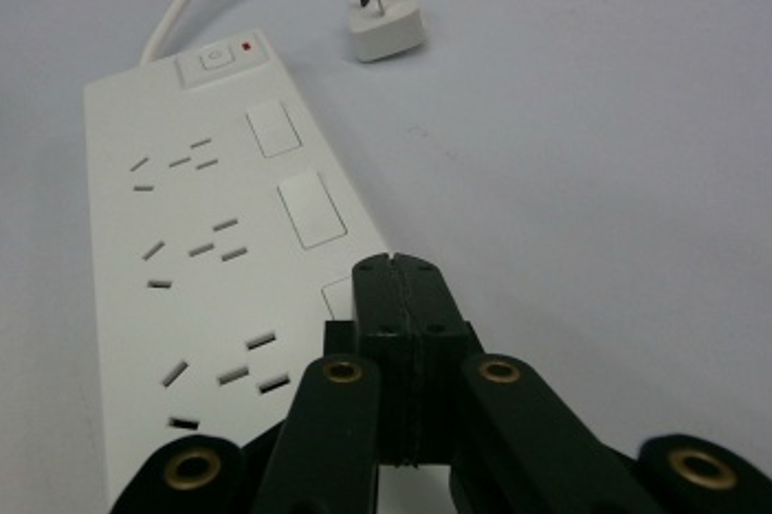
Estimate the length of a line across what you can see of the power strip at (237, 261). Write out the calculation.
Real span ≈ 8.7 cm
Edges: (95, 271), (383, 252)
Apparent span = sqrt((383 - 95)^2 + (271 - 252)^2) = 289 px
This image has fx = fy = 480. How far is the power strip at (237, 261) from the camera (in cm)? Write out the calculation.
Distance from the camera = focal length * real span / apparent span = 480 * 8.7 / 289 = 14.4 cm
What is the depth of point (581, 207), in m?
0.17
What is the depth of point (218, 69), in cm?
19.8
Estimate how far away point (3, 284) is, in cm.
18.0
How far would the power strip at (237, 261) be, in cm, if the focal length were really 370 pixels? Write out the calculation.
Distance from the camera = focal length * real span / apparent span = 370 * 8.7 / 289 = 11.1 cm
